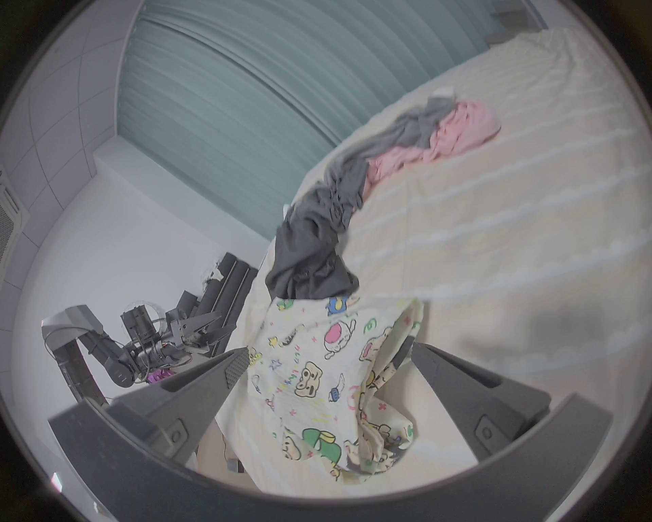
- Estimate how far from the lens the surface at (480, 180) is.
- Approx. 0.183 m.
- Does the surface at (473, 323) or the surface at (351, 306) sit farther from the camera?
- The surface at (351, 306).
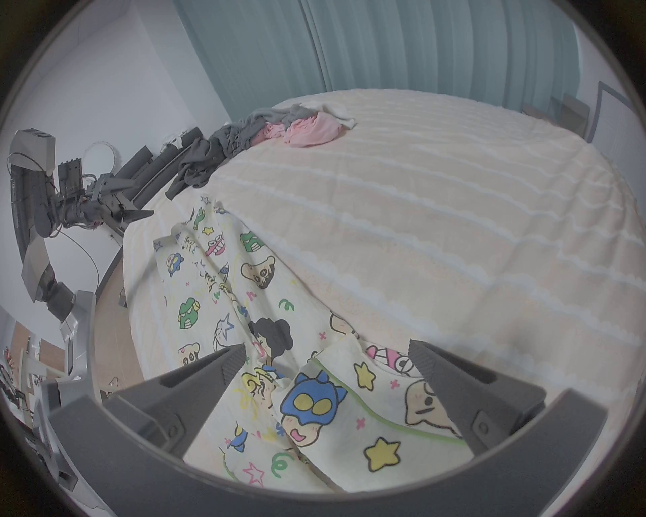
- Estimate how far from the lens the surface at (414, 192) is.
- Approx. 0.223 m.
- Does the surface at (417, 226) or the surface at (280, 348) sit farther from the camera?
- The surface at (417, 226).
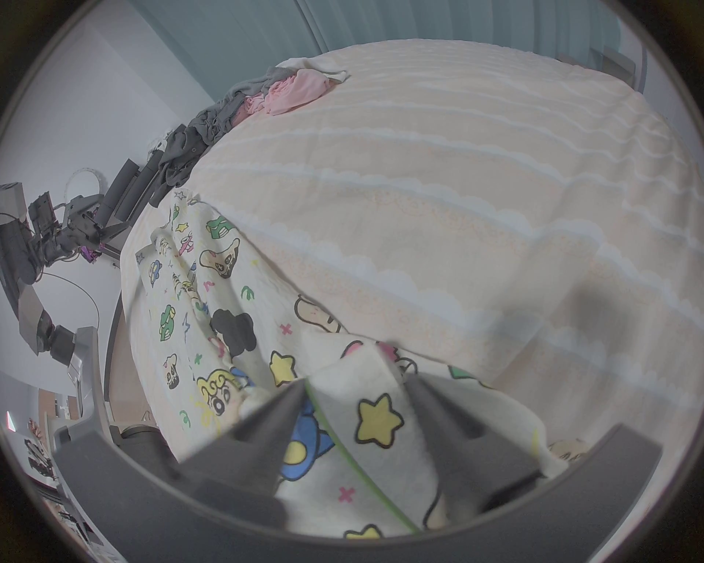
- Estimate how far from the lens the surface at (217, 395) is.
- Approx. 0.093 m.
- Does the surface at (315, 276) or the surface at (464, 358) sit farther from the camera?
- The surface at (315, 276).
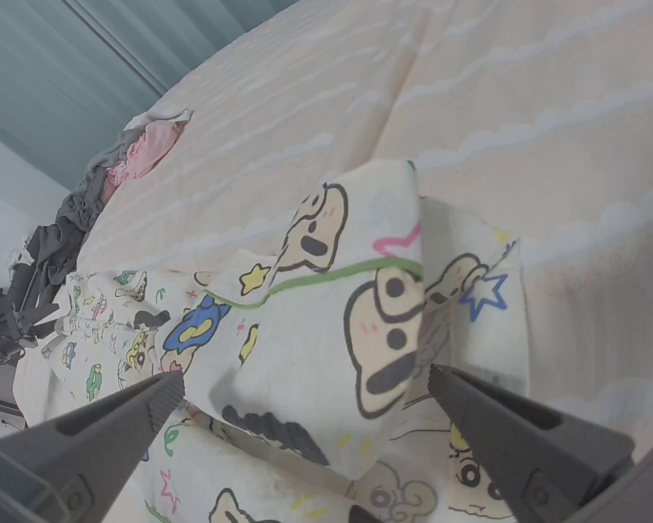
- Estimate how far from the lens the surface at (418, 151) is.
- Approx. 0.165 m.
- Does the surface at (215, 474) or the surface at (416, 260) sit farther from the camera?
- The surface at (215, 474).
